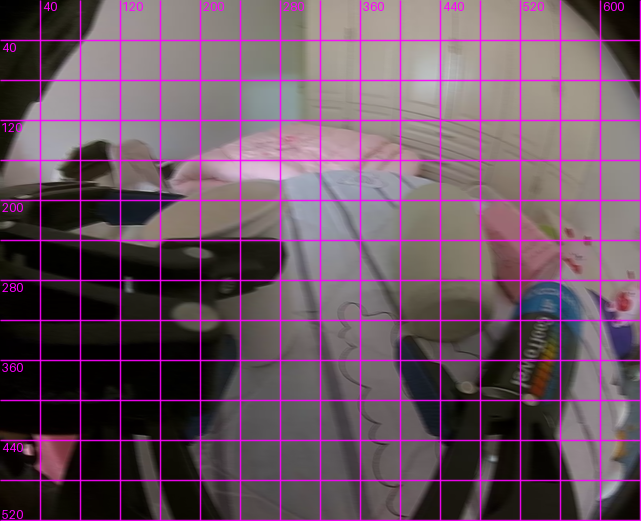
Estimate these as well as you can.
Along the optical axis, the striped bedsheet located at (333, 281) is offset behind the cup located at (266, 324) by 77 millimetres.
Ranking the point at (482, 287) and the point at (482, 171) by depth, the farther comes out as the point at (482, 171).
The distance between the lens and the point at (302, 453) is 101 millimetres.
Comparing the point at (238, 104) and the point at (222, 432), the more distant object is the point at (238, 104).
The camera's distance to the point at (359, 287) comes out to 186 millimetres.
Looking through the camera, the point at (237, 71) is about 1885 millimetres away.
